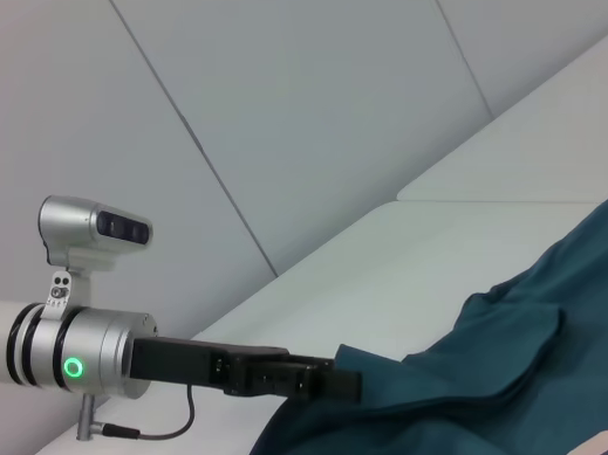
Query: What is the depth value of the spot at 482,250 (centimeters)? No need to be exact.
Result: 65 cm.
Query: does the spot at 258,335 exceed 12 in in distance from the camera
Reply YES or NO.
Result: YES.
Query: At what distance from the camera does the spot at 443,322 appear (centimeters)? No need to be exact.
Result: 57 cm.
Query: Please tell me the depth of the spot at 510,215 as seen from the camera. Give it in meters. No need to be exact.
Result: 0.68 m.
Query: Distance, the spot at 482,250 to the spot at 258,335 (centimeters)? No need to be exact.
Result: 26 cm.
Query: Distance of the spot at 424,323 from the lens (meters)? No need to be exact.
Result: 0.59 m.
